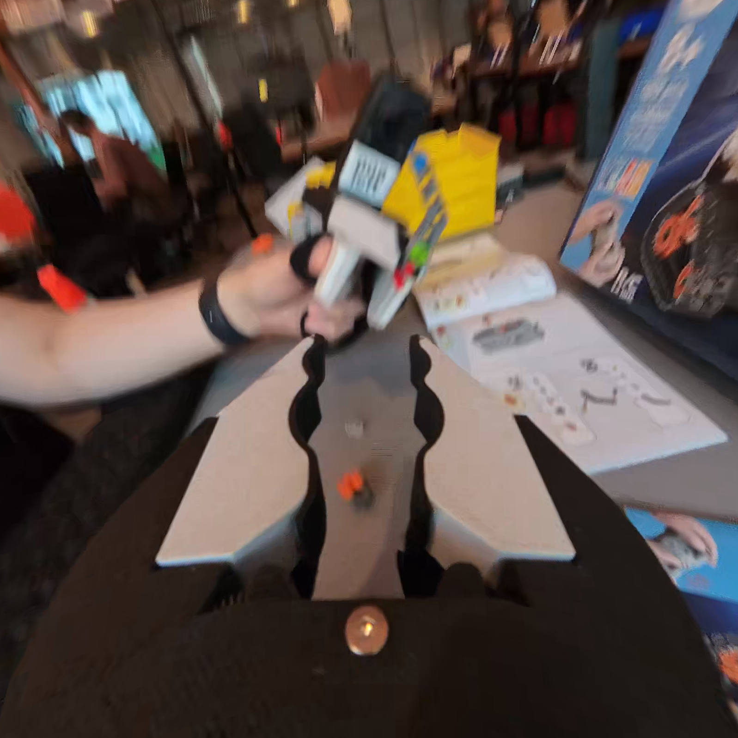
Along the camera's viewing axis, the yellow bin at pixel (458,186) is 489 mm out.
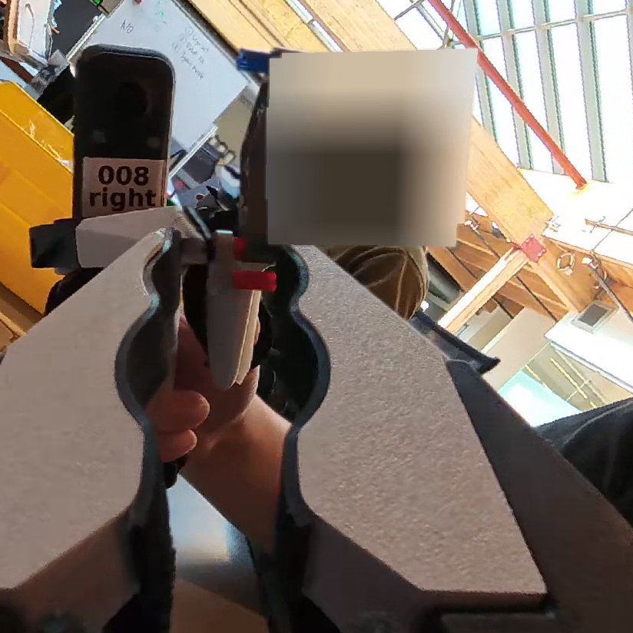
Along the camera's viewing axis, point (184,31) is 3643 mm out.
